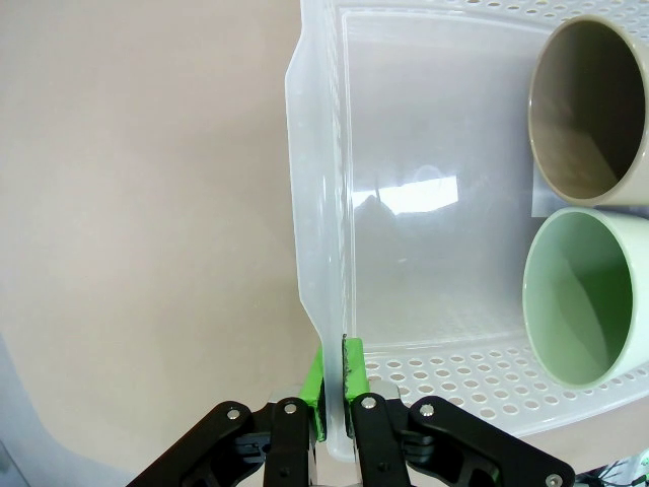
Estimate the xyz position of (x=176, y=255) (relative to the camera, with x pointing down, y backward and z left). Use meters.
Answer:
(0.002, -0.225, 0.089)

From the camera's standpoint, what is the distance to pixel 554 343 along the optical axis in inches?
6.46

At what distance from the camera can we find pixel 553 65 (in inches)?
5.95

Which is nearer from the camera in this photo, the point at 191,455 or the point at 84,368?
the point at 191,455

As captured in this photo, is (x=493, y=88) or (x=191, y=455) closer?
(x=191, y=455)

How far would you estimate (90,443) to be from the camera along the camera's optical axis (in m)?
0.273

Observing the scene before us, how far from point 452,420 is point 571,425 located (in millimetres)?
280

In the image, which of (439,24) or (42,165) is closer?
(439,24)

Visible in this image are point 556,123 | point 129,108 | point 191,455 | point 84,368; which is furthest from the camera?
point 84,368

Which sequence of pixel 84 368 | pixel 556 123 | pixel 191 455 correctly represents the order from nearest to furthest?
pixel 191 455
pixel 556 123
pixel 84 368

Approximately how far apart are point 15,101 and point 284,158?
0.228 meters

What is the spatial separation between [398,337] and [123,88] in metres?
0.240

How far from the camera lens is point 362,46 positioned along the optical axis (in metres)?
0.183

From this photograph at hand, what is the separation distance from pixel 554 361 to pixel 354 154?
158 mm

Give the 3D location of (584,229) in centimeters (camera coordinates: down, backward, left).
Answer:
(-1.2, -16.0, -14.4)

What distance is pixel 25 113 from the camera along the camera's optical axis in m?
0.205

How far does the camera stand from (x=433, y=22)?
175 mm

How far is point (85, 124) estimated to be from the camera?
207 mm

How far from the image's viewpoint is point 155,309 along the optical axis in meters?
0.235

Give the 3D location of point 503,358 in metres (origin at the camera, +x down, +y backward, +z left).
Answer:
(0.065, -0.199, -0.114)

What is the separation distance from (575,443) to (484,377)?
20.5 centimetres

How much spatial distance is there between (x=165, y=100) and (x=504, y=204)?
0.707 ft

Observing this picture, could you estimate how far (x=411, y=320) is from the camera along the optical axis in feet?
0.722
